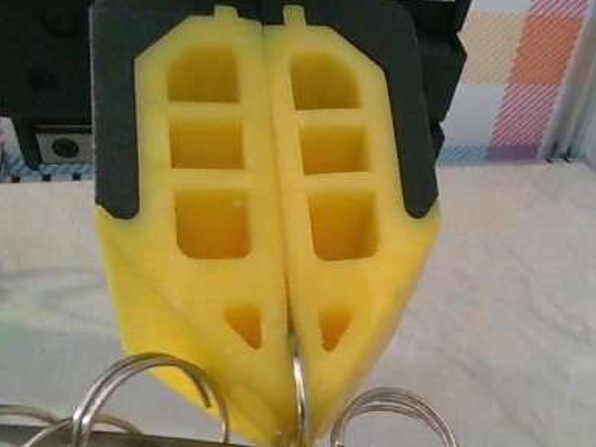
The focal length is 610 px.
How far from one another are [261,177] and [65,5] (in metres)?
0.06

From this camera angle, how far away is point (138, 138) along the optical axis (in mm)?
88

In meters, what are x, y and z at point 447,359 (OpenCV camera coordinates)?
(0.111, 0.101, 0.441)

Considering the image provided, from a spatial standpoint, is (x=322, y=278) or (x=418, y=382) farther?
(x=418, y=382)

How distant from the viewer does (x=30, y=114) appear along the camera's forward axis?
131mm

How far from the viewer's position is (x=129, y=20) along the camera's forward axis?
0.10m

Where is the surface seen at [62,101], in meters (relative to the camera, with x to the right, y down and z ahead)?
(-0.048, -0.025, 0.131)

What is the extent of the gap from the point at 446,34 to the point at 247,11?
6.1cm

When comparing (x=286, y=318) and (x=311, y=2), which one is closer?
(x=286, y=318)

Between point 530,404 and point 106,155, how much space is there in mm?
395

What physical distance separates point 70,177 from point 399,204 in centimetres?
59.3

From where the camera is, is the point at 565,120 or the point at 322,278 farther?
the point at 565,120

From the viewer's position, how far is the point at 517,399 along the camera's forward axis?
1.348 ft

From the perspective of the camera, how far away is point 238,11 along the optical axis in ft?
0.34

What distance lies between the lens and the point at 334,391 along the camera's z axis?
0.08 metres

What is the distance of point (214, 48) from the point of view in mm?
96

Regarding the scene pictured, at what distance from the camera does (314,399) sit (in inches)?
3.15
